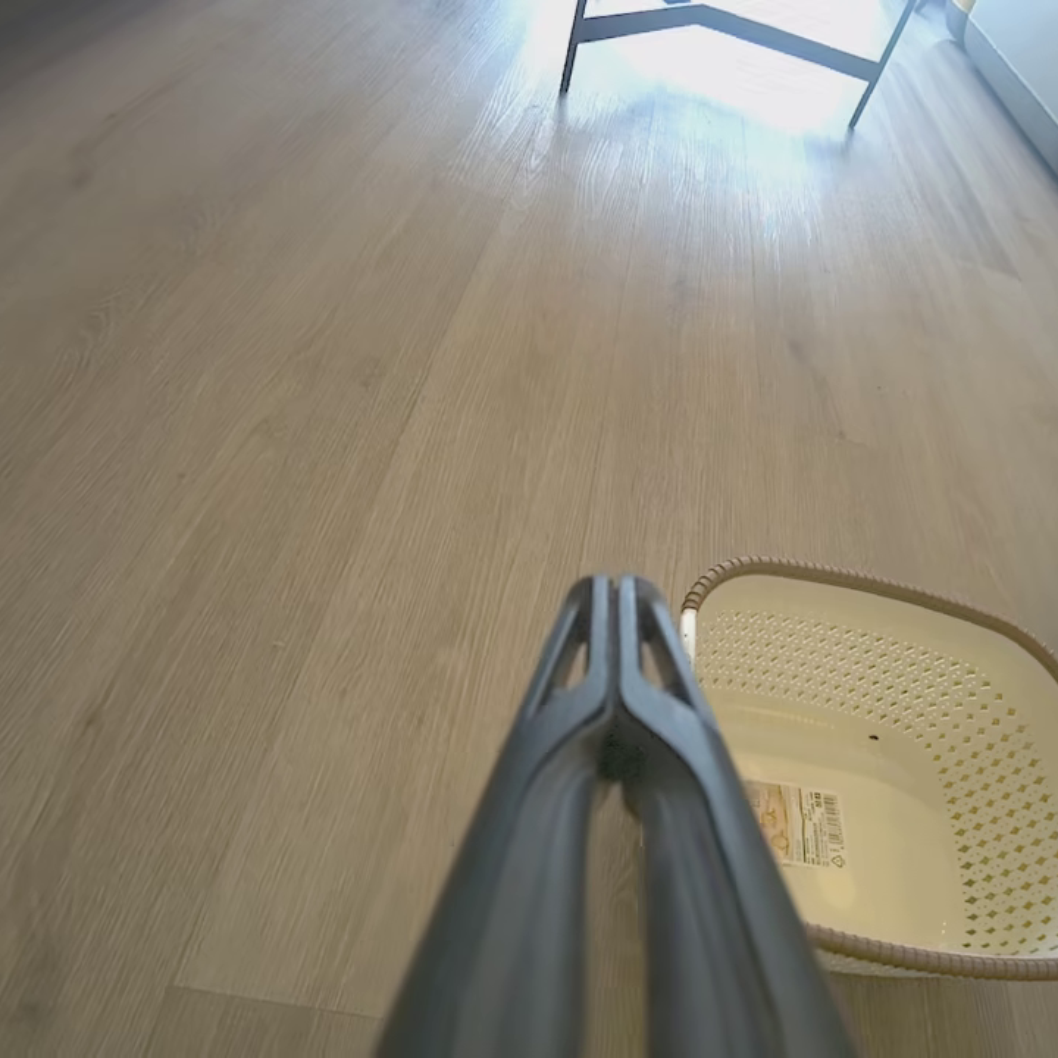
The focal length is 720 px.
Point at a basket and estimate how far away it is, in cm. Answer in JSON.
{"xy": [900, 710], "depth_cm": 58.0}
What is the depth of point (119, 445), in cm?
60.1
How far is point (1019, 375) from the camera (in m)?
1.078
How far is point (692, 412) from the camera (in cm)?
82.1
